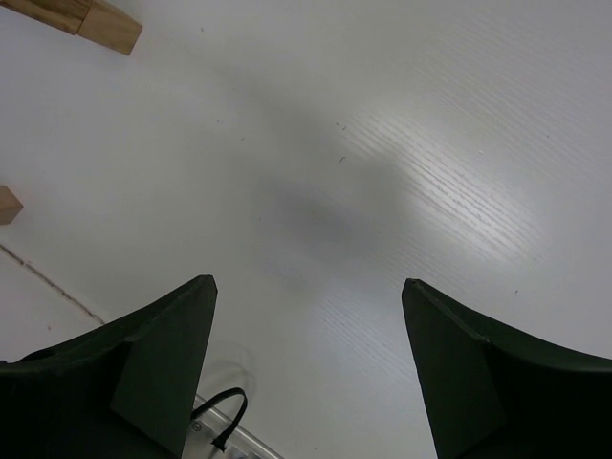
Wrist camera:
Of the pair the point at (426, 328) and the point at (381, 390), the one farther out is the point at (381, 390).
Of the pair the point at (443, 263) and the point at (433, 411), the one farther out is the point at (443, 263).
Of the pair the point at (527, 339) and the point at (310, 208), the one farther out is the point at (310, 208).
The segment joining the point at (381, 390) and the point at (426, 328) has a length of 26.8 cm.
Seen from the camera, the point at (289, 18) lies at a depth of 31.3 cm.
